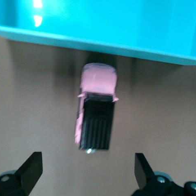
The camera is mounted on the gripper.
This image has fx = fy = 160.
1. Quick sanity check: the point at (82, 16) more than 34 cm out from the camera? Write 1 for yes and 0 for no.
0
2. From this vantage point, how far off is the jeep seen at (95, 122)? In centimetres, please.
23.1 cm
3. Is the point at (112, 93) further away from the camera than the point at (189, 82)? Write 1 for yes and 0 for no.
0
4. Camera distance of the point at (61, 51)? In centimetres, please.
25.2 cm
5. Estimate how far from the lens the point at (1, 158) is. In centimetres, please.
25.8 cm
6. Does the gap between the lens and the point at (38, 169) exceed 8.5 cm? Write 1 for yes and 0 for no.
1
7. Measure the point at (1, 158) to the jeep seen at (95, 122), straight line. In centimetres, please.
17.0 cm
8. What depth does the camera see the point at (95, 82) at? In centimetres, please.
23.5 cm
